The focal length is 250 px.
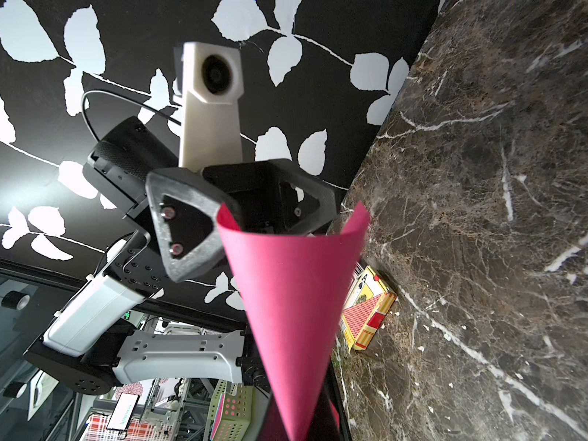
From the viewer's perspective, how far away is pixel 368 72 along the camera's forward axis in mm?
560

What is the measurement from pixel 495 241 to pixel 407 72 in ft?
1.520

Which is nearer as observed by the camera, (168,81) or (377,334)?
(377,334)

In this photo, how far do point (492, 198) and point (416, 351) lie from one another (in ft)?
0.592

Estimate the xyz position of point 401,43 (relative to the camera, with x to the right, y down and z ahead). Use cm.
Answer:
(23.4, -35.7, 54.3)

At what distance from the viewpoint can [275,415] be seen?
6.4cm

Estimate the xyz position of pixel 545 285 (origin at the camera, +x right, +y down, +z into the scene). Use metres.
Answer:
(0.205, 0.050, 0.199)

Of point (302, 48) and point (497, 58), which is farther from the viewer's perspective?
point (302, 48)

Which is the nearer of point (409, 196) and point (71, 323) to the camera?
point (71, 323)

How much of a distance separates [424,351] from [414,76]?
1.527ft

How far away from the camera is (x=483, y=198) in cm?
27.5

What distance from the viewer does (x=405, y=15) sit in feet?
1.723

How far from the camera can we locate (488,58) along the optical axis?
335 mm

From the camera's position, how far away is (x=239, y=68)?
0.512 feet

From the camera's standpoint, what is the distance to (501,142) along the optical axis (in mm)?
276

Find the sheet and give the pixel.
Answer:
(289,298)

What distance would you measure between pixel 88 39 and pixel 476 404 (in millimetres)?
791

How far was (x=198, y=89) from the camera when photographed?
14.7cm
